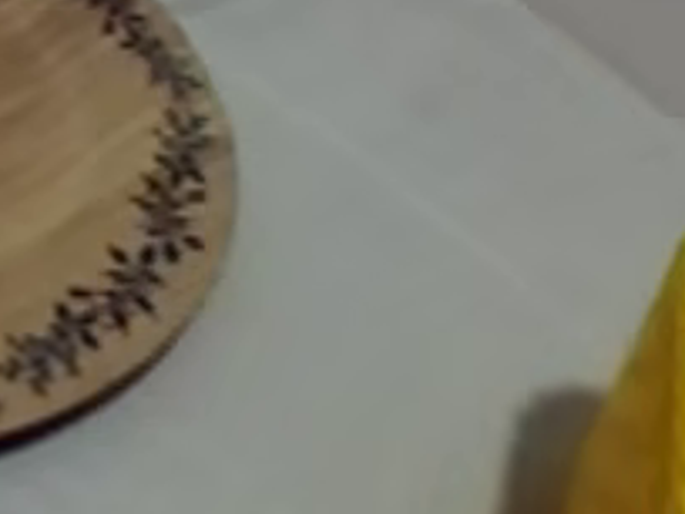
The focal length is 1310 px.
how far apart the surface at x=585, y=206 and the surface at x=320, y=119
Give it in cm.
Answer: 12.7 cm
Depth estimate for the surface at x=465, y=495, please. Give it in cm.
Answer: 40.7 cm
Estimate the distance from the camera to the surface at x=512, y=72. Give it in cm.
Answer: 60.9 cm
how far away is the surface at x=585, y=206 from the camera in this shot
Give it in cm.
Answer: 55.8 cm
Range to the surface at x=99, y=310? Give it in cm.
Answer: 37.2 cm
